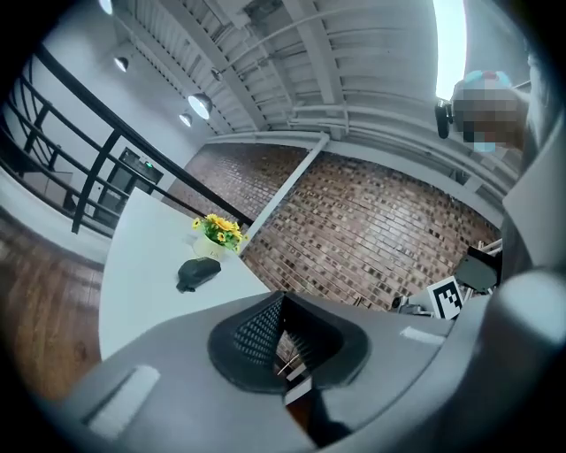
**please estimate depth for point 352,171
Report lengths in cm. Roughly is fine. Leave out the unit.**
142

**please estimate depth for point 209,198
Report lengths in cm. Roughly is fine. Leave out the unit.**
112

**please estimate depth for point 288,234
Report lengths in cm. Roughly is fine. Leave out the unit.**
143

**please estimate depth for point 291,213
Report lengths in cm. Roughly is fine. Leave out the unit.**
152

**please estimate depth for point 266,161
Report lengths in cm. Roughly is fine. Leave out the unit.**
218

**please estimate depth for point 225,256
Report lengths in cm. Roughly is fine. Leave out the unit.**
64

